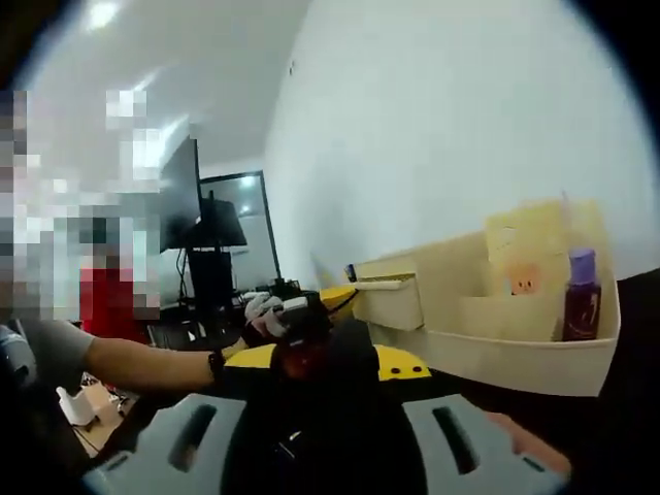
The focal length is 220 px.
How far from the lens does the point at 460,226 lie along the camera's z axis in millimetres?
417

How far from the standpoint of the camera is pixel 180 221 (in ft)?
2.083

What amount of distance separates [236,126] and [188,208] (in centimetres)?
162.4

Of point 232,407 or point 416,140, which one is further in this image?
point 416,140

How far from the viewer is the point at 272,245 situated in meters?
2.582

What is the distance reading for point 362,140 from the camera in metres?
0.684

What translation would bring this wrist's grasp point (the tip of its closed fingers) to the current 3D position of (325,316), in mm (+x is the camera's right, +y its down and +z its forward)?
(-17, 37, 152)

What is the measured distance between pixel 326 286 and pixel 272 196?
138.1cm

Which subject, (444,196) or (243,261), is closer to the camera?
(444,196)

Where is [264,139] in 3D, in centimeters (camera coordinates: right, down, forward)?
(-71.6, -118.2, 212.1)

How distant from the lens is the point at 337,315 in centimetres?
31.8

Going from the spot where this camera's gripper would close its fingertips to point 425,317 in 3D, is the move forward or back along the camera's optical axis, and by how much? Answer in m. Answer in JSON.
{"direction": "forward", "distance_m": 0.089}

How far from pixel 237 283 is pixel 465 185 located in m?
2.572

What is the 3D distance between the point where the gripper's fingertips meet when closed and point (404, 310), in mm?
119

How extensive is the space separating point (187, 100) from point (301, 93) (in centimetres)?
101.8

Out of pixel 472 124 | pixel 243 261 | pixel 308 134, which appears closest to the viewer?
pixel 472 124

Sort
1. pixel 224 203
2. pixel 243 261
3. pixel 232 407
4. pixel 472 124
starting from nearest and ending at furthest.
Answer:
1. pixel 232 407
2. pixel 472 124
3. pixel 224 203
4. pixel 243 261

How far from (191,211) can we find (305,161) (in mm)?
793

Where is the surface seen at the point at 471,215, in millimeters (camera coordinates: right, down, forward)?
(299, -67, 385)

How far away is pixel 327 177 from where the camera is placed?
0.990 metres

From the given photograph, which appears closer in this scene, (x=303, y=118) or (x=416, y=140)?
(x=416, y=140)

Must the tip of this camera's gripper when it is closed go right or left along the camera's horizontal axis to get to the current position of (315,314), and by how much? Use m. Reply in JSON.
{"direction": "left", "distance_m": 0.030}

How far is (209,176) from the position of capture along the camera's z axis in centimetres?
240.2

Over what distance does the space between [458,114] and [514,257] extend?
1.141 ft

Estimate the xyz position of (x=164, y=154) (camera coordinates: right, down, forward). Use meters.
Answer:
(-1.727, -0.972, 1.640)

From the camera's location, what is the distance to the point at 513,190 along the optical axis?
286 mm

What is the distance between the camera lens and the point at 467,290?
0.789 feet
